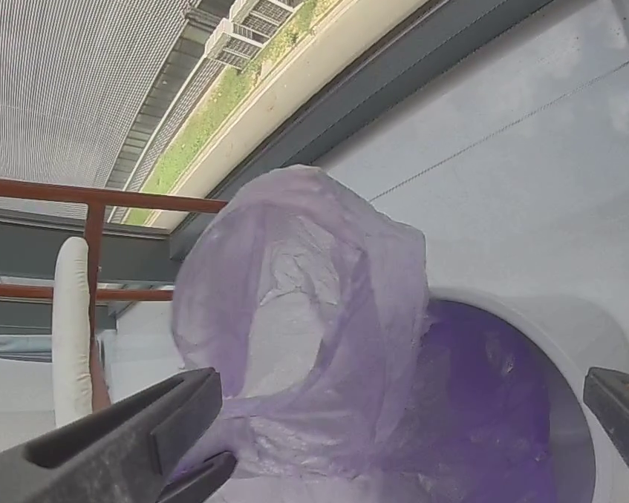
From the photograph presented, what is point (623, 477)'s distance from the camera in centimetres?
31.9

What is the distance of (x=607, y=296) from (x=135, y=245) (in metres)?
1.324

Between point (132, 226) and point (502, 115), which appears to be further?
point (132, 226)

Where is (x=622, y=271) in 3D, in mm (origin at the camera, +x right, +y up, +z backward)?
(321, -33, -329)

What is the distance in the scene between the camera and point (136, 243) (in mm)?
1298

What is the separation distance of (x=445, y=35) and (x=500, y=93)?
11.8cm

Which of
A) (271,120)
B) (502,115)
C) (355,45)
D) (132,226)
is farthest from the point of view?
(132,226)

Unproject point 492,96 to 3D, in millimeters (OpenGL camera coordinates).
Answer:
(238, 210, -459)

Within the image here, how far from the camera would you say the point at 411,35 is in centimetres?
51.8

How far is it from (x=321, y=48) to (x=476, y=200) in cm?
36.3

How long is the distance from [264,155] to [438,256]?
490mm

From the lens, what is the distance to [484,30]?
44.0 cm

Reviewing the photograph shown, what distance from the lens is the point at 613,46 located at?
32.0 centimetres

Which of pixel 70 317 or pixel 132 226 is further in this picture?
pixel 132 226

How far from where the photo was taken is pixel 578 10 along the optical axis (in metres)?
0.350

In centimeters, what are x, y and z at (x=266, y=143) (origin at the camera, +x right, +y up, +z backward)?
(-11.3, 23.7, -85.3)

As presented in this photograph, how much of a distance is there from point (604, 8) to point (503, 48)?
0.149 meters

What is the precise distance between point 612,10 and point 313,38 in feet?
1.472

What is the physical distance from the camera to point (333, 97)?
66.1 cm

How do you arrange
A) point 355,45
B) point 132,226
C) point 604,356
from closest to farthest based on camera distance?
point 604,356 → point 355,45 → point 132,226

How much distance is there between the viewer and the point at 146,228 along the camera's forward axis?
1321 millimetres

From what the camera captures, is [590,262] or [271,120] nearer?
[590,262]

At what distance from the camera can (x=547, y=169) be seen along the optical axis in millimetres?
399
